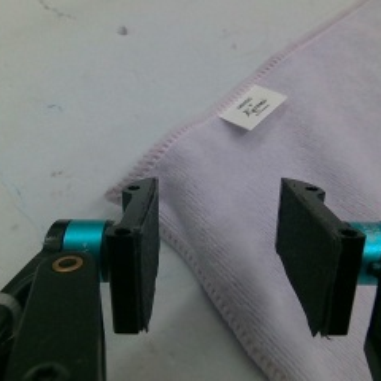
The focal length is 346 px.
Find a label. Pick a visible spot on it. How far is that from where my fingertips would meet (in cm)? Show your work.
Where the fingertips would meet: pixel (215, 213), depth ≈ 11.4 cm
Label: pixel (254, 107), depth ≈ 16.4 cm
Ahead = object depth − fingertip depth = 16.4 − 11.4 = 5.0 cm
Right of the fingertips ≈ 2.3 cm
Down from the fingertips ≈ -4.7 cm
Distance = √(ahead² + right² + down²) = √(5.0² + 2.3² + (-4.7)²) = 7.2 cm
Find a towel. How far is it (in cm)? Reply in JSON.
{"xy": [343, 143], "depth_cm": 15.8}
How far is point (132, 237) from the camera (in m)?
0.072
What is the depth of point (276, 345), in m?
0.119
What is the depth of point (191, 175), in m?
0.145
